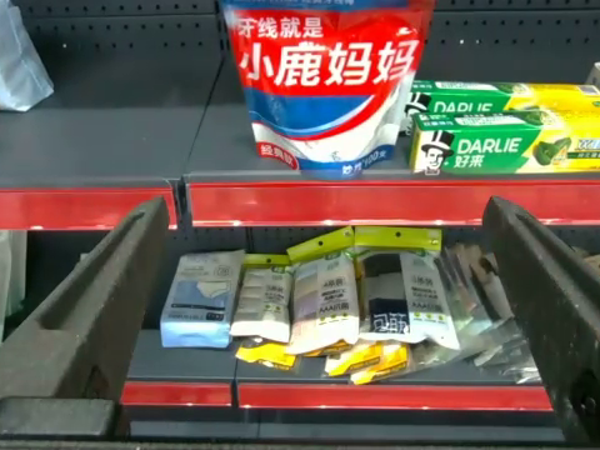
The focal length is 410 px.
Euclidean the point at x=273, y=254–the point at x=341, y=263 (cm): 15
closest between the point at x=381, y=329 and the point at x=520, y=190: point at x=520, y=190
the point at x=294, y=196 depth from viewpoint (cm): 35
the point at x=341, y=263 observed depth (cm): 74
closer to camera (the point at x=273, y=254 vs the point at x=421, y=396): point at x=421, y=396
the point at x=501, y=320 z distance from camera (cm): 75
real distance the point at x=294, y=196 to the point at x=520, y=190 (cm): 20
